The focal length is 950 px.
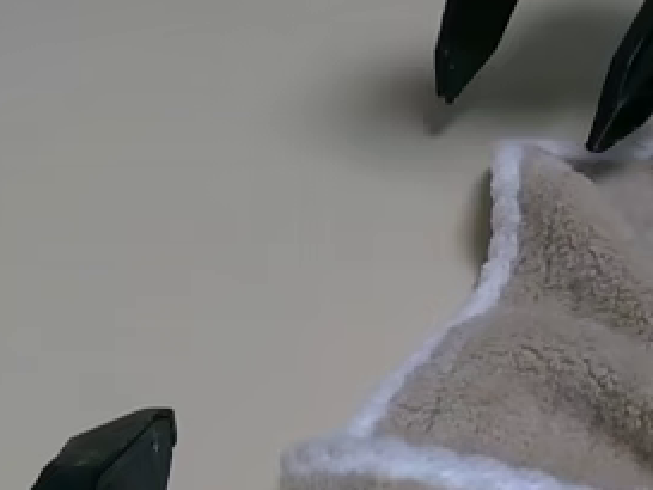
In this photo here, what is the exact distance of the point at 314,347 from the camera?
0.268 metres

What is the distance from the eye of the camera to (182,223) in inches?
13.02

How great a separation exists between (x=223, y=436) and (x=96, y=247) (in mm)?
108

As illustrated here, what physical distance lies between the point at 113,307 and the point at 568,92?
207 millimetres

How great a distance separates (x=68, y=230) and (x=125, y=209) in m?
0.022

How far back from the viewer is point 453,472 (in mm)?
184

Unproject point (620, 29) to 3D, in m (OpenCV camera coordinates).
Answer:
(0.135, -0.098, 0.435)

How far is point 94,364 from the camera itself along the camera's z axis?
0.899ft

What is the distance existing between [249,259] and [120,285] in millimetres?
43

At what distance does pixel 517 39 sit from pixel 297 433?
0.836ft

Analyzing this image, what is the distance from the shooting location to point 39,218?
0.342 meters

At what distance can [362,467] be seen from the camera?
183 mm

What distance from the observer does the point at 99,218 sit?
339mm

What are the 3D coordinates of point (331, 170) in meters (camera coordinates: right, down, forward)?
(0.002, -0.026, 0.349)

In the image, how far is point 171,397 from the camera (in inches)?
10.14

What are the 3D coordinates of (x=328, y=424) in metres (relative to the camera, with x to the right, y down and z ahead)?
(0.001, 0.048, 0.244)

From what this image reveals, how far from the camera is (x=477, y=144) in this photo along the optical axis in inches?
14.04
